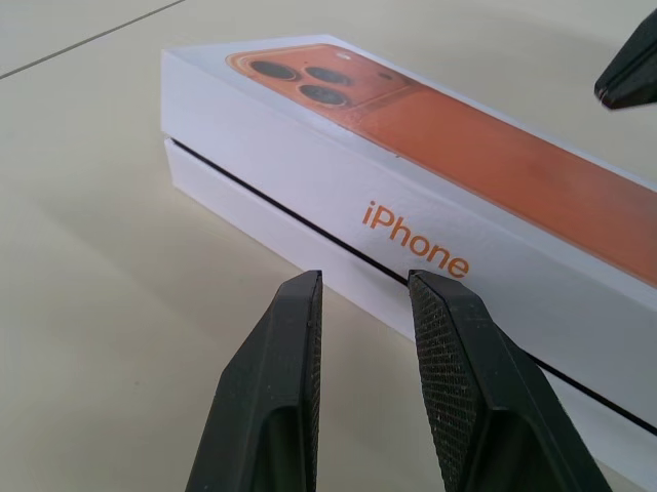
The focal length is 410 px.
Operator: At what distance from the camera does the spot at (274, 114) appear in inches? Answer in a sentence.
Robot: Measured from the camera, the spot at (274, 114) is 4.2 inches away.
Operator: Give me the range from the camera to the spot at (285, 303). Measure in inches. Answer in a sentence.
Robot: Seen from the camera, the spot at (285, 303) lies at a depth of 3.1 inches.
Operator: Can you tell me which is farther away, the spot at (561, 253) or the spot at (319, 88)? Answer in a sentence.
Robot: Of the spot at (561, 253) and the spot at (319, 88), the camera is farther from the spot at (319, 88).
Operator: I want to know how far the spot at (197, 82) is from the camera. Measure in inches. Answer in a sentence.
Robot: In camera coordinates, the spot at (197, 82) has a depth of 4.5 inches.
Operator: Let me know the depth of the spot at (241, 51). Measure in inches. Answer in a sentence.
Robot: The scene depth at the spot at (241, 51) is 5.2 inches.
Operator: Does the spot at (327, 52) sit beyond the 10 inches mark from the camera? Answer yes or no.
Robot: No.
